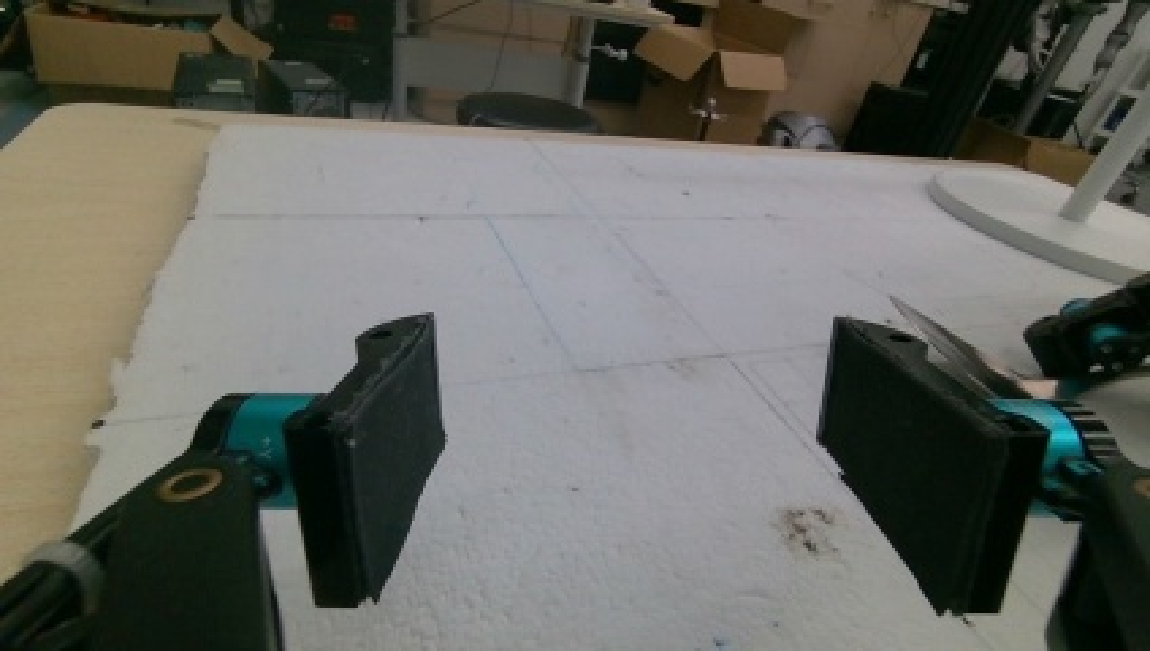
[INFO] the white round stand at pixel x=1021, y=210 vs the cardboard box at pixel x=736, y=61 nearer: white round stand
